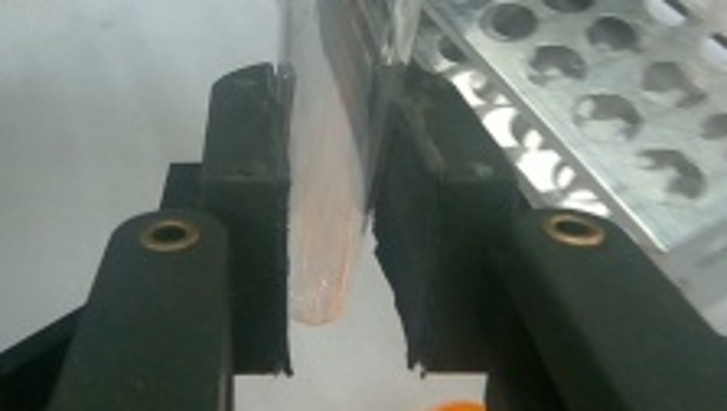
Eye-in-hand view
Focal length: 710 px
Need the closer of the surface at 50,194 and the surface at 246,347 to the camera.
the surface at 246,347
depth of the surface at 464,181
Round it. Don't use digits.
eight centimetres
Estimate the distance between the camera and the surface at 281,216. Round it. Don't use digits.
eight centimetres
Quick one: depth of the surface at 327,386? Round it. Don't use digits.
twenty-four centimetres
